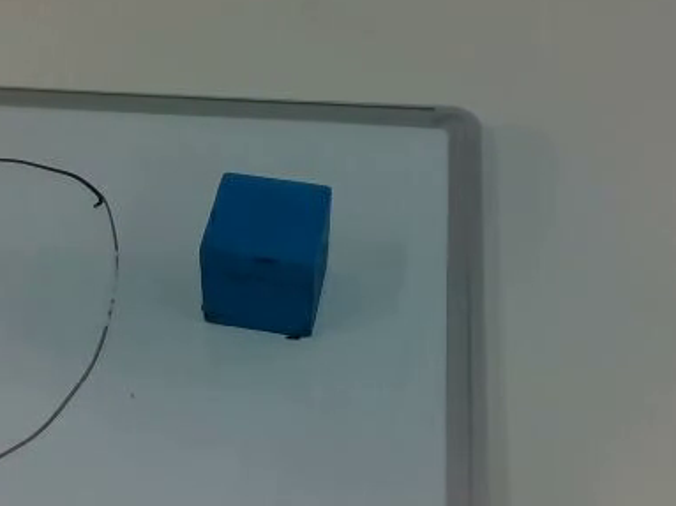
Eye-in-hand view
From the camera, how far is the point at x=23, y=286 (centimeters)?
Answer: 49.7cm, roughly.
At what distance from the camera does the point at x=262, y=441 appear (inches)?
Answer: Close to 17.3in.
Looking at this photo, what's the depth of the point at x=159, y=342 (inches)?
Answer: 18.7in from the camera.
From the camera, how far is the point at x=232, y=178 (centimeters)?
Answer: Approximately 47.7cm.
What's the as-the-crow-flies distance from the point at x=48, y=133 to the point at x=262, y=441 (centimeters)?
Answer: 23.5cm or so.
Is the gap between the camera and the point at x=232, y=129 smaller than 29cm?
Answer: no
